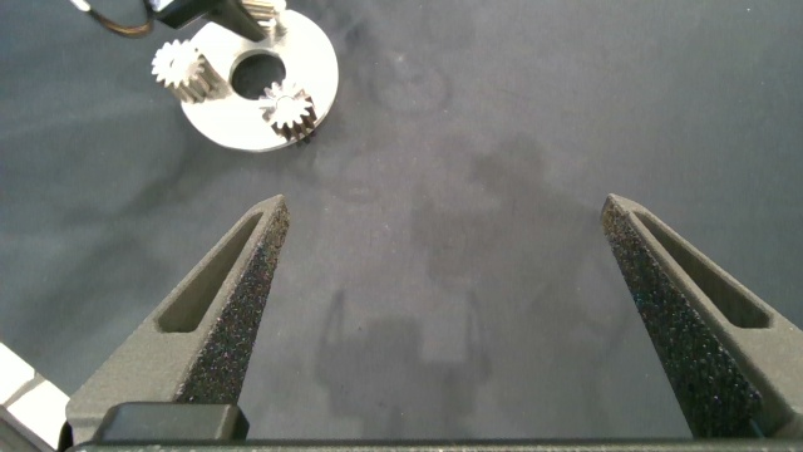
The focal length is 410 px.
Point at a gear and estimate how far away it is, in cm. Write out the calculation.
Position in the image: (185, 74)
Edges: (166, 88), (203, 57)
Apparent span = √((203 - 166)² + (88 - 57)²) = 48 px
True span ≈ 3.9 cm
Distance from the camera = focal length · true span / apparent span = 410 · 3.9 / 48 = 33.3 cm
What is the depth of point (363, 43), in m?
0.373
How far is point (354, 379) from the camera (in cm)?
31.3
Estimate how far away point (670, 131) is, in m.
0.363
